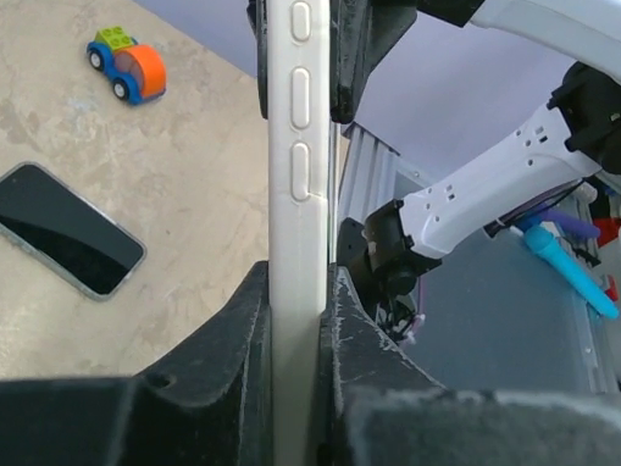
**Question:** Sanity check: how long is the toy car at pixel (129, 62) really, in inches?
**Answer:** 4.0 in

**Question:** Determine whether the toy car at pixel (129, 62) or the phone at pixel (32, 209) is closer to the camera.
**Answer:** the phone

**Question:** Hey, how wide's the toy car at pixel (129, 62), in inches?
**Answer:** 2.5 in

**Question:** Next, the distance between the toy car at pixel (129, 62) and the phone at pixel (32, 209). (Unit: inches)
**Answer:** 8.3 in

